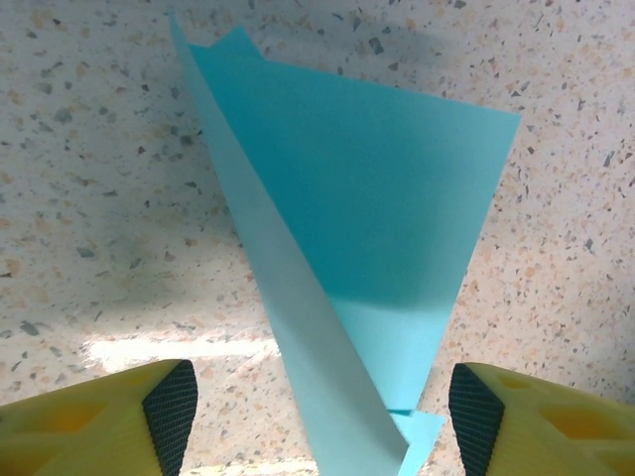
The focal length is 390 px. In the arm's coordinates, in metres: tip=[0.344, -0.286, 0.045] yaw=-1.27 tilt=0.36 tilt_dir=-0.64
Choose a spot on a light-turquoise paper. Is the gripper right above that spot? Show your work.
Light-turquoise paper: pixel (353, 307)
Going straight down, the gripper lands at: (298, 330)
Gap right in the picture ≈ 0.014 m
Gap up in the picture ≈ 0.008 m
Picture right, in the arm's axes = (cos(yaw), sin(yaw)) = (cos(-1.27), sin(-1.27)) = (0.296, -0.955)
Picture up, in the arm's axes = (-sin(yaw), cos(yaw)) = (0.955, 0.296)
Move = gap right × picture right + gap up × picture up = 0.014 × (0.296, -0.955) + 0.008 × (0.955, 0.296) = (0.012, -0.011) m
New position = tip + move = (0.344, -0.286) + (0.012, -0.011) = (0.356, -0.297) m
Length of the move = √(0.012² + (-0.011)²) = 0.016 m
Lined up (within 0.02 m)? 0.016 < 0.02, so yes
